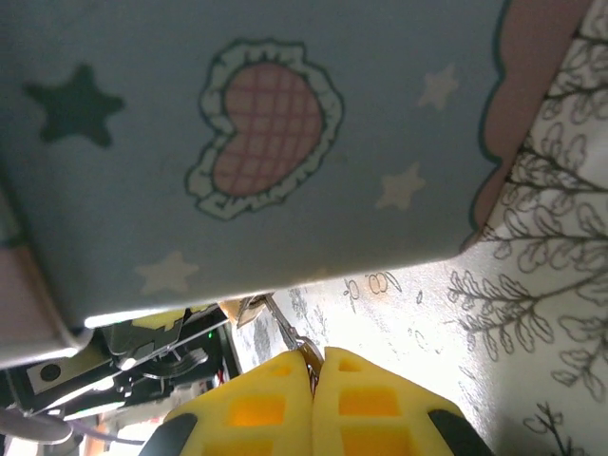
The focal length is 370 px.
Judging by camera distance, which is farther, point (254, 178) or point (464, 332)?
point (464, 332)

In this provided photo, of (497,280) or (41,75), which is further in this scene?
(497,280)

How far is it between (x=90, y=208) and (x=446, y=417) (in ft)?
0.20

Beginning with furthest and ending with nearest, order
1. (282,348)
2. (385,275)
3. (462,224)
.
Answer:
(282,348), (385,275), (462,224)

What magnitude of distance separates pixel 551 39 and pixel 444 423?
5.7cm

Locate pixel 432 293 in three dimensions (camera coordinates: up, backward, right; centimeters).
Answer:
(-1.3, -7.4, 2.5)

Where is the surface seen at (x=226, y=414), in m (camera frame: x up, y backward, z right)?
(-0.033, -0.065, -0.014)

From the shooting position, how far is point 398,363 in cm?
8.9

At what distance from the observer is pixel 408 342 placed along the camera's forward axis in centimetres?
8.4

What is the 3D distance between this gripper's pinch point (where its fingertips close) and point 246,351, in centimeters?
24.3

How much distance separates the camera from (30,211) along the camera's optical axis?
0.04 m

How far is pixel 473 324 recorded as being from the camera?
6.4 cm

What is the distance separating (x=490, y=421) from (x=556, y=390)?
17 mm

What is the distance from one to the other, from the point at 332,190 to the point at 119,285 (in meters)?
0.03

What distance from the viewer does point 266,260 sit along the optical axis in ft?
0.17

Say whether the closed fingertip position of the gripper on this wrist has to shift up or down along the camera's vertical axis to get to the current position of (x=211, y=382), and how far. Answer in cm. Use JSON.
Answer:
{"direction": "down", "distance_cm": 15.8}

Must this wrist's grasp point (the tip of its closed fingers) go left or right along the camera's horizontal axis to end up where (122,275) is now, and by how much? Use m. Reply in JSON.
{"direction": "left", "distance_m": 0.024}

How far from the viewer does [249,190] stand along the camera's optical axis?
0.04 metres

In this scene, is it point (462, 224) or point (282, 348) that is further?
point (282, 348)

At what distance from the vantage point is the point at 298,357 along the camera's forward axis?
0.08 metres

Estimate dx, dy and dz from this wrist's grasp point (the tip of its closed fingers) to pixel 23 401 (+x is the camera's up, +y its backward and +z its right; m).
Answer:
(-0.023, -0.030, -0.097)

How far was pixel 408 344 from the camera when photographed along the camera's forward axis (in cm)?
8.4

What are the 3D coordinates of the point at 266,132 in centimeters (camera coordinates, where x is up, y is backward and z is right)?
(1.1, -4.2, -0.5)

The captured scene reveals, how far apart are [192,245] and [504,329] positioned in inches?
1.93

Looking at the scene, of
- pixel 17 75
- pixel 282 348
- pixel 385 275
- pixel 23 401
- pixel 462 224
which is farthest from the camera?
pixel 282 348

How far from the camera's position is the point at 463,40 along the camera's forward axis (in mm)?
42
